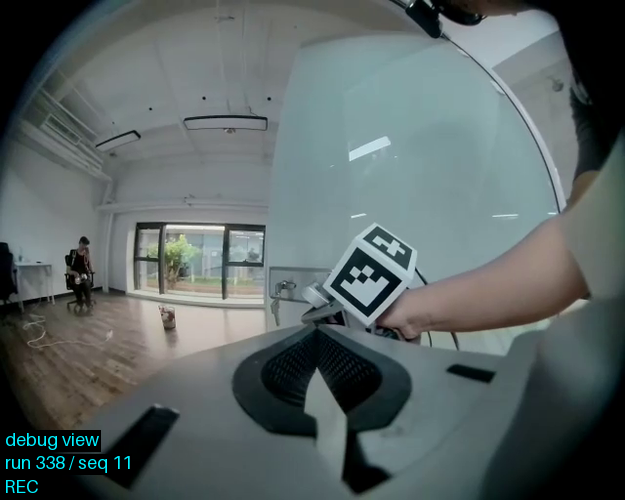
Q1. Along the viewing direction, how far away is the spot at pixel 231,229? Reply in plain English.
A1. Measured from the camera, the spot at pixel 231,229 is 10.2 ft away.

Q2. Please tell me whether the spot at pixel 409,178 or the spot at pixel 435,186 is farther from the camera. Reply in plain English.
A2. Comparing how far the spot at pixel 409,178 and the spot at pixel 435,186 are from the camera, the farther is the spot at pixel 409,178.

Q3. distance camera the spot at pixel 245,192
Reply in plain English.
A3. The spot at pixel 245,192 sits 9.3 ft from the camera.

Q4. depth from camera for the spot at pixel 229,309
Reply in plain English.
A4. By my estimate, the spot at pixel 229,309 is 8.9 ft from the camera.

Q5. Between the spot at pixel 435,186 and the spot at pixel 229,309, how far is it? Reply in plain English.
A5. Straight-line distance, the spot at pixel 229,309 to the spot at pixel 435,186: 11.5 ft.

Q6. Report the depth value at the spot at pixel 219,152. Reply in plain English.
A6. Measured from the camera, the spot at pixel 219,152 is 8.3 ft away.

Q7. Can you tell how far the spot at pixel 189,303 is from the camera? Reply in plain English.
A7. The image puts the spot at pixel 189,303 at a depth of 8.4 ft.

